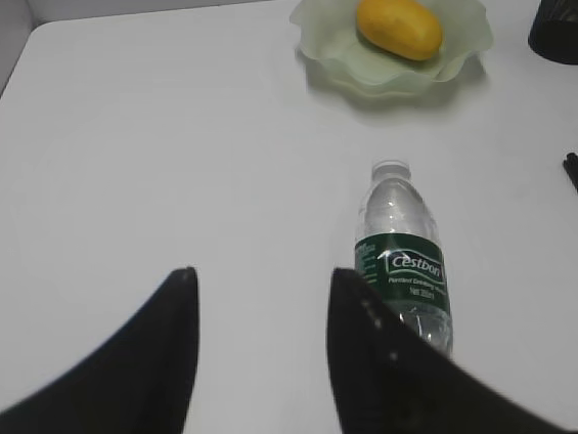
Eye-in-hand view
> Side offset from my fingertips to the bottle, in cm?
Right by 9.6 centimetres.
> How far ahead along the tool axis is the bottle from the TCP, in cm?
19.3 centimetres.
